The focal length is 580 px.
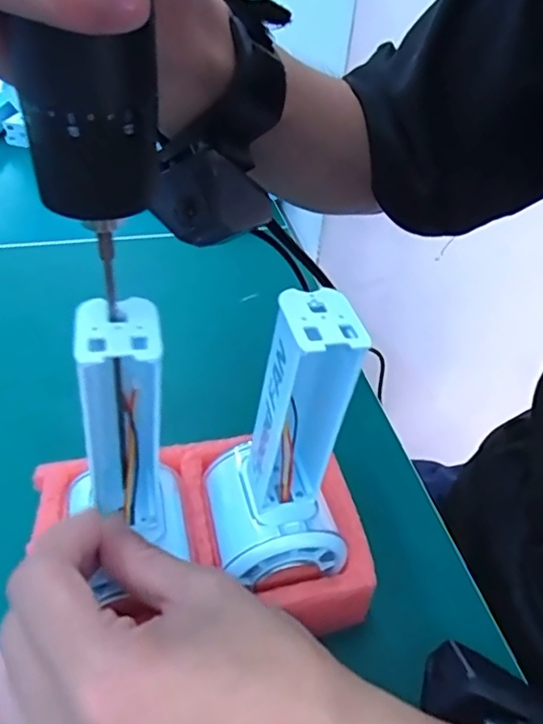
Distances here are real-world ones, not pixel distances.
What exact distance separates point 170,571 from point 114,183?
0.128 metres

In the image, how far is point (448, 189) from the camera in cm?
31.0

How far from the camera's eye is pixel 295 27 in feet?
1.193

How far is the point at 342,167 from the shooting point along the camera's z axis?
13.10 inches

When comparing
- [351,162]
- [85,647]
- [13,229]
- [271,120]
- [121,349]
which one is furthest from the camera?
[13,229]

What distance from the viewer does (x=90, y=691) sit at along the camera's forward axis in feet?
0.493

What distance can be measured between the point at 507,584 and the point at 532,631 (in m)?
0.031

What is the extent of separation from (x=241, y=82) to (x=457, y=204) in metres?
0.158

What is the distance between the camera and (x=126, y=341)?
182mm

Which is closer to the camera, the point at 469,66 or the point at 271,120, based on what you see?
the point at 271,120

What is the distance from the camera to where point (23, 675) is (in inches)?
6.82

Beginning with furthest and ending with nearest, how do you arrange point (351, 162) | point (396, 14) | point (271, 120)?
point (396, 14), point (351, 162), point (271, 120)

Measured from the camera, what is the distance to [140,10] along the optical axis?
4.56 inches

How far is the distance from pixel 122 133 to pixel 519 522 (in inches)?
13.65

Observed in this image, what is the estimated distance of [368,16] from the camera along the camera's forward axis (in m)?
0.377

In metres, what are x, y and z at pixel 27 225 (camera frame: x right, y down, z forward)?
(-0.270, -0.153, 0.635)

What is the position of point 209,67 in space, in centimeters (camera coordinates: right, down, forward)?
(-2.2, -10.4, 19.7)

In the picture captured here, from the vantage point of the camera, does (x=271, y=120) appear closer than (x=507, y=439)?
Yes

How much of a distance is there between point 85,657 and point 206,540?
0.115 metres

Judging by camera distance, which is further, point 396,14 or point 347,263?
point 347,263

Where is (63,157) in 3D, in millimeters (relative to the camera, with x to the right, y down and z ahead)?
(-51, -50, 140)

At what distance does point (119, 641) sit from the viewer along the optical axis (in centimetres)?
15.8

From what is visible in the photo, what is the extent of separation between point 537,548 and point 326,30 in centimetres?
35.7
